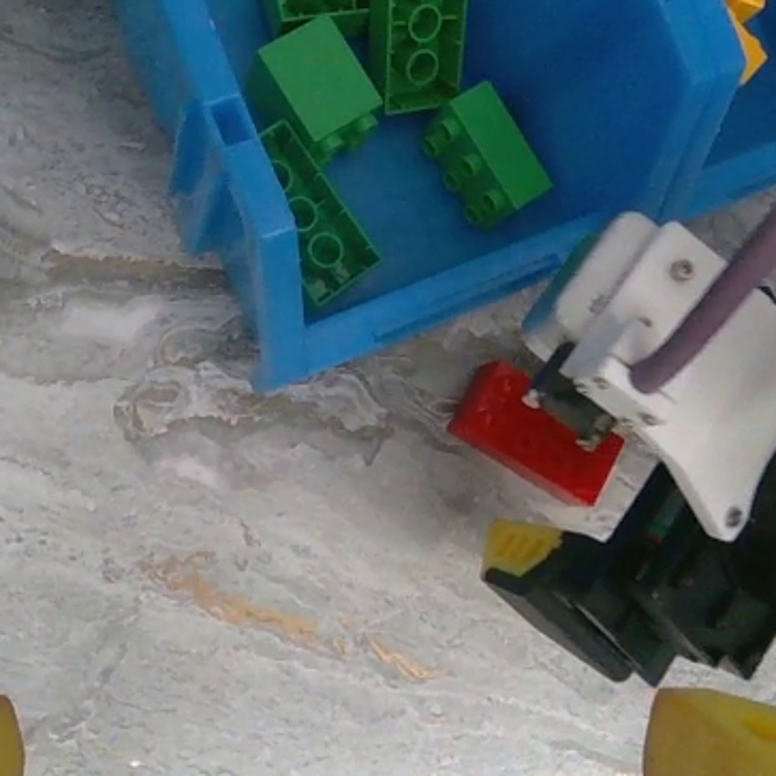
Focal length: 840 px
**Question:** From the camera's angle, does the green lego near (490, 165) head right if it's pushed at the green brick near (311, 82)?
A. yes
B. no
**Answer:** B. no

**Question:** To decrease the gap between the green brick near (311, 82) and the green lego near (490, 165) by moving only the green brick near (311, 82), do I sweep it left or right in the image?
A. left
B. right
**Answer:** B. right

